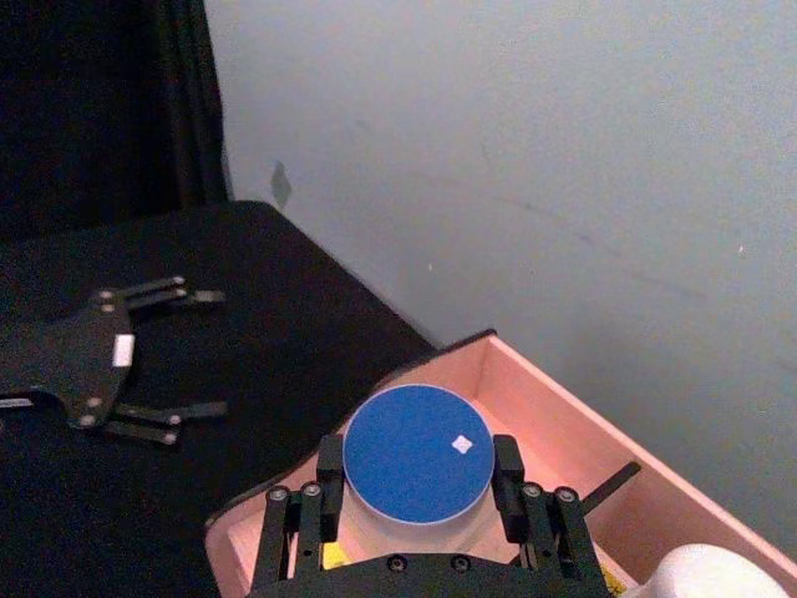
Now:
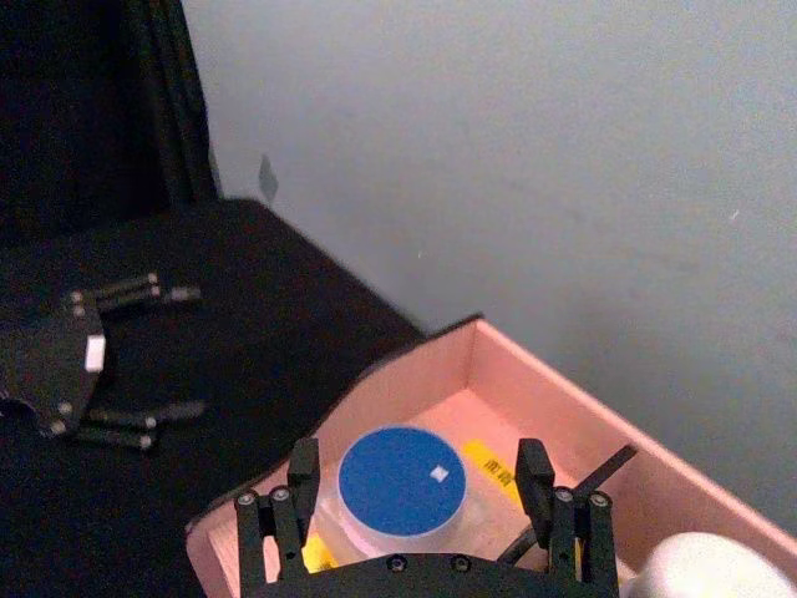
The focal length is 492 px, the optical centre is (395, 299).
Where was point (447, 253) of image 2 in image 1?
[459, 266]
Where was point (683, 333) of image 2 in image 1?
[685, 355]
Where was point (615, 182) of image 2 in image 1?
[627, 210]
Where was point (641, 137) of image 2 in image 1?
[653, 170]
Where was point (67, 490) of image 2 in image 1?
[90, 484]
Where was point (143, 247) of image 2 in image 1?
[159, 247]
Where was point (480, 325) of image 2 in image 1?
[492, 340]
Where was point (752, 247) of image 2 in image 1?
[754, 279]
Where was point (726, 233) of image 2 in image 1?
[730, 265]
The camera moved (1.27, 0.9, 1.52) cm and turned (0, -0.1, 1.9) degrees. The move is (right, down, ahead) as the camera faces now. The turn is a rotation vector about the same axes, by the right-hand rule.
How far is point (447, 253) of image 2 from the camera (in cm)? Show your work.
Same point in image 1: (459, 266)
Lens distortion: small
Corrected for the turn = (459, 266) rotated by (0, 0.1, -1.9) degrees = (459, 264)
Parallax in x = 459 - 447 = 12 px
Pixels from centre = 459 - 395 = 64 px
Depth = (focal length * move right - pixels from centre * move ahead) / parallax = (492 * 1.27 - 64 * 1.52) / 12 = (624.84 - 97.28) / 12 = 527.56 / 12 = 44.0 cm
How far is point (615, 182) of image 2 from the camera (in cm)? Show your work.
Same point in image 1: (627, 210)
Lens distortion: small
Corrected for the turn = (627, 210) rotated by (0, 0.1, -1.9) degrees = (625, 202)
Parallax in y = 202 - 182 = 20 px
Pixels from centre = 202 - 299 = -97 px
Depth = (focal length * move down - pixels from centre * move ahead) / parallax = (492 * 0.9 - (-97) * 1.52) / 20 = (442.8 - (-147.44)) / 20 = 590.24 / 20 = 29.5 cm
